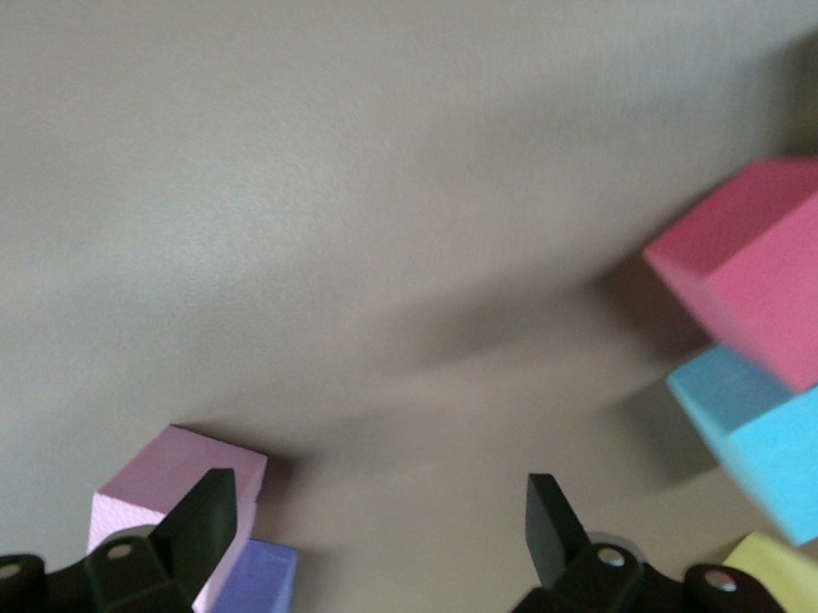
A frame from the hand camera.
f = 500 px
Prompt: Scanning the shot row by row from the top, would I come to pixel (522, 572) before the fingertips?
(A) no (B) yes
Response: (A)

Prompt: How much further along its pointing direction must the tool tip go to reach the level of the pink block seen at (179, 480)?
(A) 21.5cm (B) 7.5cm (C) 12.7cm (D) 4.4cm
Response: (B)

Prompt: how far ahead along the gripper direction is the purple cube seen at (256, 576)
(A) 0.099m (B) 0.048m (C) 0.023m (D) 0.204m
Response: (A)

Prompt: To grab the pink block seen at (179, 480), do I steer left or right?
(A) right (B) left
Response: (B)

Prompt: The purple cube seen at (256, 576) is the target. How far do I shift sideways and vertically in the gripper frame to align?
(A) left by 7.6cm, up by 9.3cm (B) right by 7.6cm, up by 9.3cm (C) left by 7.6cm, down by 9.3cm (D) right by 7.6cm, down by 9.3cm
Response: (C)

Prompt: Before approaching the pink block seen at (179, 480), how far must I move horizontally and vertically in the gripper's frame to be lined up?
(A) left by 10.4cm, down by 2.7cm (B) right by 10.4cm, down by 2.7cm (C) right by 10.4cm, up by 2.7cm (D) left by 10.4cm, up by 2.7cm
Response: (A)

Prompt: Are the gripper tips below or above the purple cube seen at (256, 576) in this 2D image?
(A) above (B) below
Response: (A)

